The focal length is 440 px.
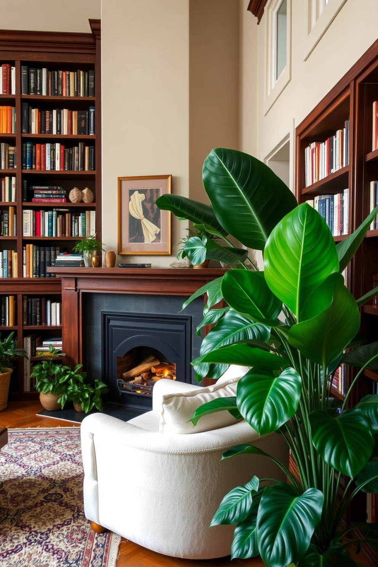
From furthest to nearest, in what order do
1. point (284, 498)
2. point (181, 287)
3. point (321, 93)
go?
point (181, 287) > point (321, 93) > point (284, 498)

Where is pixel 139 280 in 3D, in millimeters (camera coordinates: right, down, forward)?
(-399, -23, 3545)

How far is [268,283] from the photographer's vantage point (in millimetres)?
1032

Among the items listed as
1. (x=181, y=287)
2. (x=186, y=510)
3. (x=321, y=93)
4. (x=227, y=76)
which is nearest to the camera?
(x=186, y=510)

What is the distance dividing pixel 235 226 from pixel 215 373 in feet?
1.58

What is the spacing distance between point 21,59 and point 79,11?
0.74m

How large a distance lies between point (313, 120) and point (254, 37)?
1.75m

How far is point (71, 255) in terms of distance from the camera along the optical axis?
3.81m

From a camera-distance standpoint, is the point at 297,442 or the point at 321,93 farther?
the point at 321,93

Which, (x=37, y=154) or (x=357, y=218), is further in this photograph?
(x=37, y=154)

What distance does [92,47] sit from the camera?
388 centimetres

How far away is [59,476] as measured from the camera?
2.61 metres

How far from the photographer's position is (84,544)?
1.95 meters

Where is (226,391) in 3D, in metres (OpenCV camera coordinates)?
(0.17, 0.48, 1.97)

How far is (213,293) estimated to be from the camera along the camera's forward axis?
1627 mm

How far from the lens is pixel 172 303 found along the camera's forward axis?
3555 millimetres

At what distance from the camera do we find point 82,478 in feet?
8.42

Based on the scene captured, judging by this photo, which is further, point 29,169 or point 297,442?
point 29,169

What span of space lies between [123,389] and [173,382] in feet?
4.16

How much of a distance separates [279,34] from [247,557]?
10.5 ft

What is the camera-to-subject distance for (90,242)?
3.67 metres

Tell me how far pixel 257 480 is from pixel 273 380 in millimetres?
478

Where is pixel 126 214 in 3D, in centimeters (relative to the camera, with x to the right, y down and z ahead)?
(-54, -59, 376)
